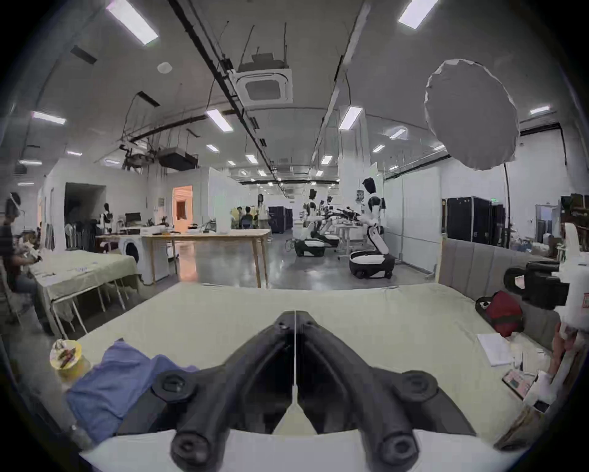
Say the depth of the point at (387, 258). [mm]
2412 mm
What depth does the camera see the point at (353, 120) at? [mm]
3686 mm
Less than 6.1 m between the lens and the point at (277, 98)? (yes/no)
Yes
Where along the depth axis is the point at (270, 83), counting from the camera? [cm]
228.0 cm
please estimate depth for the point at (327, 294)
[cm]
104.9 cm
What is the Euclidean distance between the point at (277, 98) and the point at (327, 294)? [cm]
353.8 cm
